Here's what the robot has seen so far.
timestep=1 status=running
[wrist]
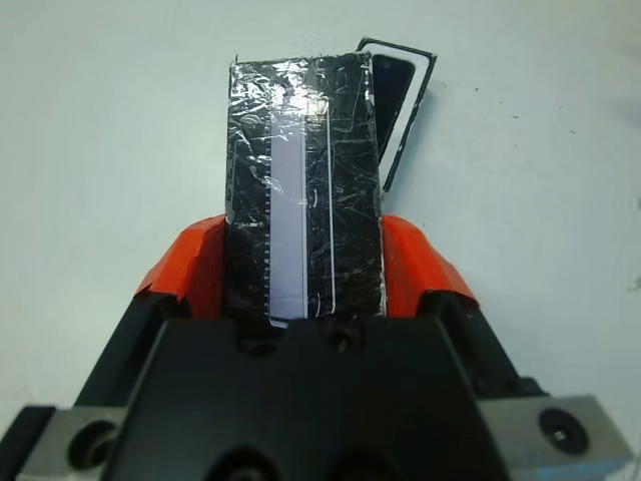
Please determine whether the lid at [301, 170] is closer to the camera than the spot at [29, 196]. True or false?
true
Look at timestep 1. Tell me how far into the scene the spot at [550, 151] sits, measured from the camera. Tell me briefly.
182mm from the camera.
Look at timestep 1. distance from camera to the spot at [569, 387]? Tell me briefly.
Maybe 140mm.
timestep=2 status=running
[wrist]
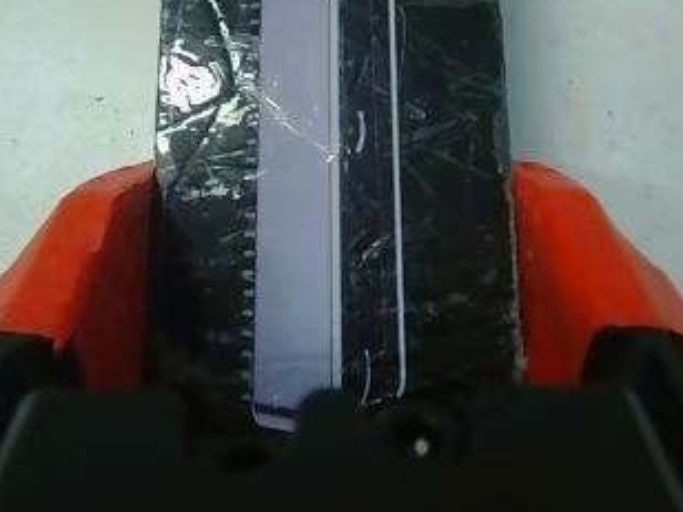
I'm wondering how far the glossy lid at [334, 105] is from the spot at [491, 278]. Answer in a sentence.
That's roughly 40mm.
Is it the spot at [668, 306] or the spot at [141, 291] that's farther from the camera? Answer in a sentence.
That's the spot at [141, 291].
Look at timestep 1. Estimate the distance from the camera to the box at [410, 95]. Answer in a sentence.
The depth is 168mm.
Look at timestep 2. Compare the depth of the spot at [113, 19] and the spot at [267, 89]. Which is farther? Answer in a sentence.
It would be the spot at [113, 19].
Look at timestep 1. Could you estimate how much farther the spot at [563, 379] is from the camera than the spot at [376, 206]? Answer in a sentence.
The spot at [563, 379] is farther by 25mm.
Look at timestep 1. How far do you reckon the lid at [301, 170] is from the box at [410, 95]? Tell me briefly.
roughly 94mm
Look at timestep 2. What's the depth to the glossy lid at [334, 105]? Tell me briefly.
117mm from the camera.
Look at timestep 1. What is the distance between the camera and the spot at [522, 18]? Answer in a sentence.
It's about 222mm away.
